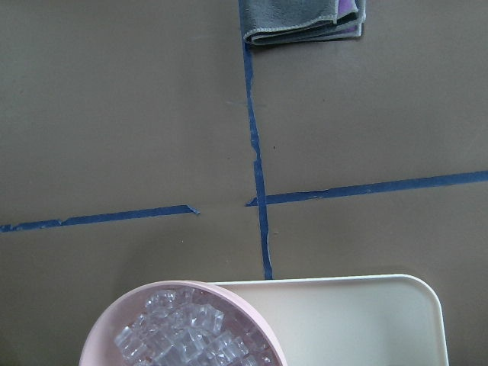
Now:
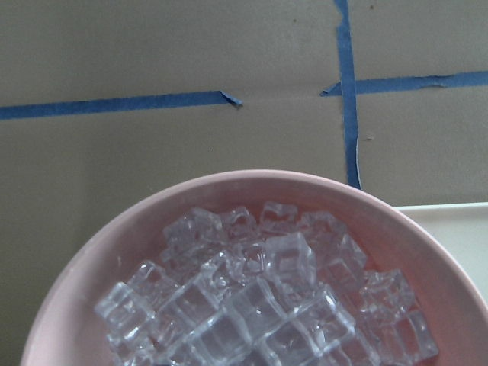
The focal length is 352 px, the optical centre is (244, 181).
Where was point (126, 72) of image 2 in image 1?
[135, 195]
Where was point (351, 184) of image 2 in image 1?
[266, 261]
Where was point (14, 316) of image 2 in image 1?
[84, 337]
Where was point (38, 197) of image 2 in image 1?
[93, 269]
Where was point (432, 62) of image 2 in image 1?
[314, 182]
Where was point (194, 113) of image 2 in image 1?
[173, 219]
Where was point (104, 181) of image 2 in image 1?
[126, 260]
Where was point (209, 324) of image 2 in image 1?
[167, 351]
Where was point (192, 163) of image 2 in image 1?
[173, 249]
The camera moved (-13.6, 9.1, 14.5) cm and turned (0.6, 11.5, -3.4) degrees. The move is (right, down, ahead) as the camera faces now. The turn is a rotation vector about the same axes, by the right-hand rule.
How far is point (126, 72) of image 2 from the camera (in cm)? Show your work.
In image 1: (135, 195)
Lens distortion: small
Corrected for the turn = (135, 195) rotated by (-0.6, -11.5, 3.4) degrees = (50, 191)
Parallax in y = 191 − 72 = 119 px
Pixels from centre = 191 − 181 = 10 px
Depth = (focal length × move down − pixels from centre × move ahead) / parallax = (352 × 9.1 − 10 × 14.5) / 119 = (3203.2 − 145) / 119 = 3058.2 / 119 = 25.7 cm
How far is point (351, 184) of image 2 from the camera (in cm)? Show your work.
In image 1: (266, 261)
Lens distortion: small
Corrected for the turn = (266, 261) rotated by (-0.6, -11.5, 3.4) degrees = (190, 265)
Parallax in x = 190 − 351 = -161 px
Pixels from centre = 190 − 244 = -54 px
Depth = (focal length × move right − pixels from centre × move ahead) / parallax = (352 × (-13.6) − (-54) × 14.5) / (-161) = (-4787.2 − (-783)) / (-161) = -4004.2 / (-161) = 24.9 cm
